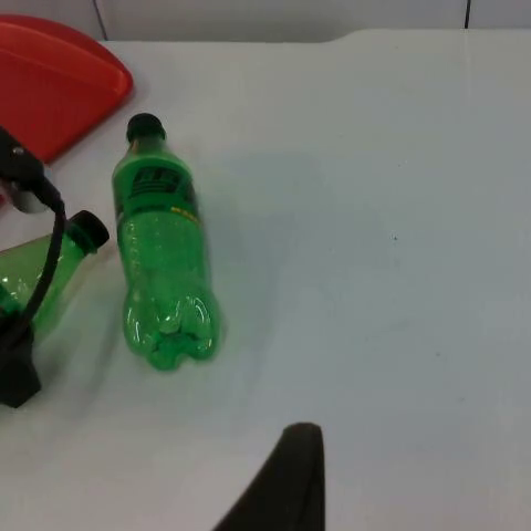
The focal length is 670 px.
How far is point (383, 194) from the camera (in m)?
0.56
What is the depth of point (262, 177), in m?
0.58
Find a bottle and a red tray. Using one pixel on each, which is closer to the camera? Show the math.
Bottle: pixel (170, 312), depth ≈ 43.5 cm
Red tray: pixel (62, 82), depth ≈ 66.3 cm
Depths: 43.5 < 66.3
Answer: bottle
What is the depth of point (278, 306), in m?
0.49
